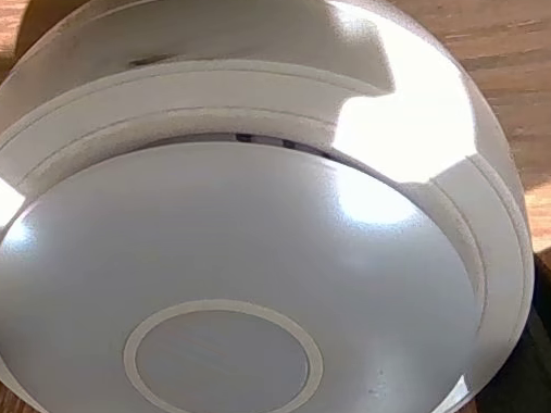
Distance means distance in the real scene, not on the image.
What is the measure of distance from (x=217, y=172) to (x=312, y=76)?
16 mm

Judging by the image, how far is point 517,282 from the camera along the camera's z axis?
0.104m

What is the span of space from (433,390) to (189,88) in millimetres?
59

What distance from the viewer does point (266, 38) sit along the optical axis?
0.301ft

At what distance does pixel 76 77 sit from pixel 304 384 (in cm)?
5.6

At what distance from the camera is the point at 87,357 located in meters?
0.105

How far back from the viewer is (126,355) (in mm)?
104

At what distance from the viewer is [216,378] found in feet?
0.351

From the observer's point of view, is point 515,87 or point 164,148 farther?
point 515,87

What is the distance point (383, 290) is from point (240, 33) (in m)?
0.039

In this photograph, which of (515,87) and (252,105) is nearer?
(252,105)

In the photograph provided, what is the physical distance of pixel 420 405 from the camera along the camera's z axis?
112 mm

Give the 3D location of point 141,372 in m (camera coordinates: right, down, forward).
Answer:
(-0.021, 0.025, 0.106)

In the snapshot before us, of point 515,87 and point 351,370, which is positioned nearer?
point 351,370

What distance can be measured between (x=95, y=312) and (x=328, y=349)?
3.4 centimetres

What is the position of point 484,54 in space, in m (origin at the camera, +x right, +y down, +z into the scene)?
(0.045, -0.034, 0.169)

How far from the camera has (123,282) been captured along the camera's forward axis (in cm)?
9.6

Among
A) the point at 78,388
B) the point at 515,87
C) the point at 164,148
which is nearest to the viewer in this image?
the point at 164,148

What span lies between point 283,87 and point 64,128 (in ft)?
0.092

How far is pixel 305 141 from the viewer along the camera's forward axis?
8.9 cm

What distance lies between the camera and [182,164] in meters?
0.087

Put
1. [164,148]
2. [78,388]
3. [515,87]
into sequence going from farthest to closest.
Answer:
1. [515,87]
2. [78,388]
3. [164,148]

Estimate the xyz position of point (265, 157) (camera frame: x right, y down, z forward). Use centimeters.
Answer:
(-0.2, -0.6, 8.7)
